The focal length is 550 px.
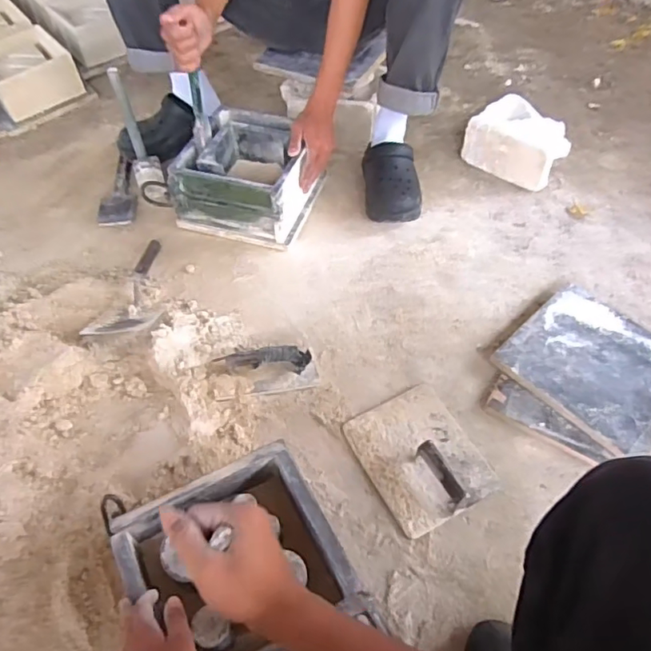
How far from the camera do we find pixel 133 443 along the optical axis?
0.83m

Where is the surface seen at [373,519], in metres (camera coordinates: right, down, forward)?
(0.070, 0.282, 0.773)

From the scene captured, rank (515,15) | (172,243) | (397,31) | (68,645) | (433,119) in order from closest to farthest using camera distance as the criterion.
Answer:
(68,645) < (397,31) < (172,243) < (433,119) < (515,15)

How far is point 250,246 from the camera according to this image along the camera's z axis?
3.495 ft

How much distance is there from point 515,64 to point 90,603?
1.60m

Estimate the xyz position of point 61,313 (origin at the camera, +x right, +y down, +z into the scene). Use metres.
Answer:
(-0.473, -0.019, 0.977)

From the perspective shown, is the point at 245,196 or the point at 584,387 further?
the point at 245,196

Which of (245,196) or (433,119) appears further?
(433,119)

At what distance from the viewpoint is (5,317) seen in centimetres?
94.2

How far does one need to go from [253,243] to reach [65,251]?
40.5 centimetres

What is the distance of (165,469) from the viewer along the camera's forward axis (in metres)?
0.79

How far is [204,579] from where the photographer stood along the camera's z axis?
1.233 feet

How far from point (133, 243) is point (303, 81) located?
501 mm

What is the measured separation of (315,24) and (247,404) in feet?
2.65

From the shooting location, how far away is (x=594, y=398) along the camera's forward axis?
856 mm

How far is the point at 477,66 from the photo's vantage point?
4.976 ft

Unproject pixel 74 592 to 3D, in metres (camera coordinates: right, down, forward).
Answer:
(-0.332, 0.353, 0.691)

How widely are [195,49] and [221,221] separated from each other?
0.29 m

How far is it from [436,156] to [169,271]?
656mm

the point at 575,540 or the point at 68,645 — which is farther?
the point at 68,645

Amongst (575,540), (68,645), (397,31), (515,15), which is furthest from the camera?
(515,15)

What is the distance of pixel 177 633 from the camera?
1.649 ft

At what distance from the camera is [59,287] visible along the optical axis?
3.374ft
